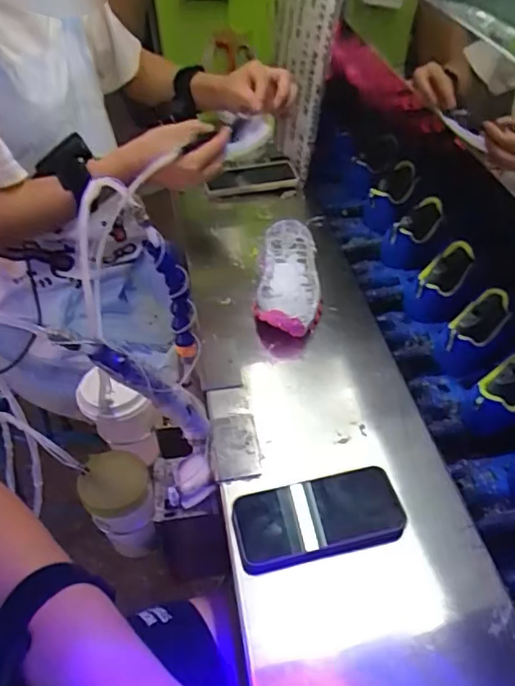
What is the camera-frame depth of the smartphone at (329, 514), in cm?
53.6
